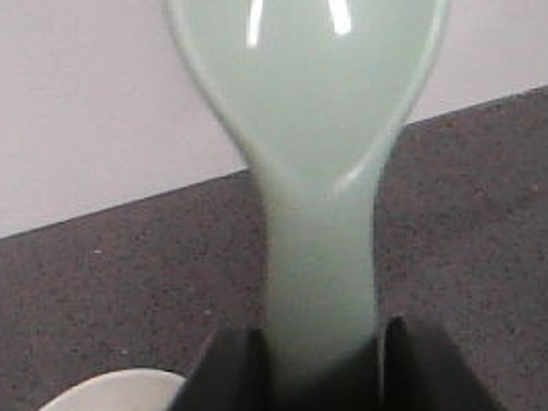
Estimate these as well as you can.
**Going by depth from the camera, is the spot at <507, 270> the nearer one relative to the spot at <241, 44>?
A. No B. Yes**
A

**Need depth of the spot at <208, 387> from the camera.
A. 20.2 centimetres B. 10.1 centimetres C. 40.2 centimetres**
B

**Which lies at the greater depth: the spot at <532, 356> or the spot at <370, 352>?
A. the spot at <370, 352> B. the spot at <532, 356>**
B

**Depth estimate for the spot at <257, 128>, please.
A. 43.3 centimetres B. 83.0 centimetres C. 11.8 centimetres D. 22.6 centimetres**
C

**From where this photo was taken, how far away is the spot at <191, 185>?
A. 66.6 centimetres B. 120.2 centimetres C. 391.8 centimetres D. 217.0 centimetres**
A

